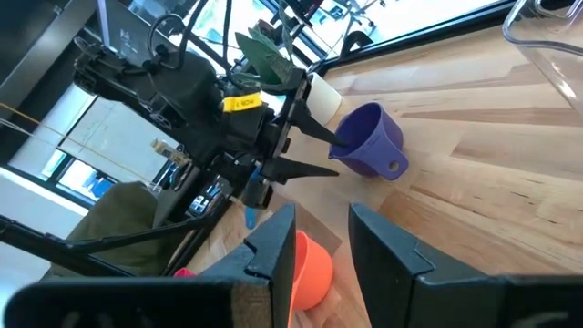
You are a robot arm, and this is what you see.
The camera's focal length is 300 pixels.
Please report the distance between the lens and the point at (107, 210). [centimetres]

The camera is 143.2 centimetres from the point at (107, 210).

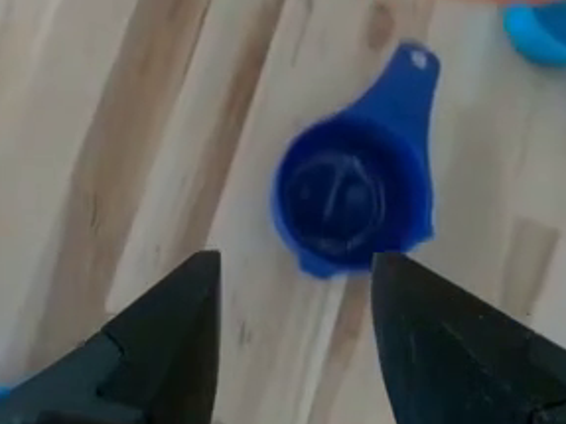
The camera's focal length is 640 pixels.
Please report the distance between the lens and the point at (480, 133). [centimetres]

The camera is 41.8 centimetres from the point at (480, 133).

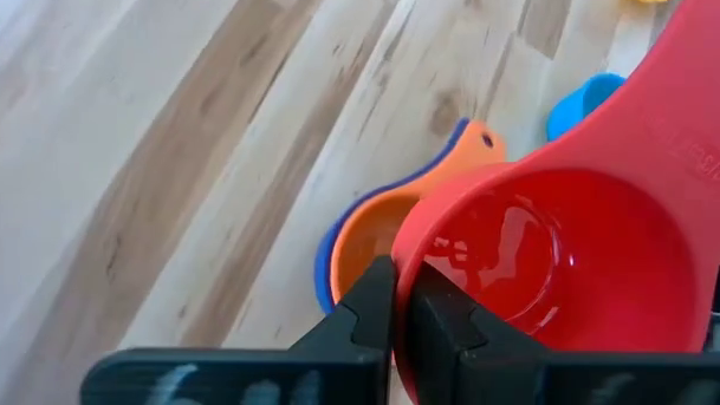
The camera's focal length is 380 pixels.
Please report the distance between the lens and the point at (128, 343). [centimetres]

The camera is 18.7 centimetres from the point at (128, 343).

